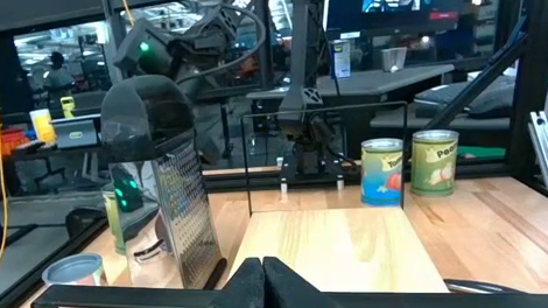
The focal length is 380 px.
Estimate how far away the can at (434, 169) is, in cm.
62.9
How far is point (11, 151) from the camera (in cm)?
220.4
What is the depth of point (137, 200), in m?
0.37
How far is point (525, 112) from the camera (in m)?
0.64
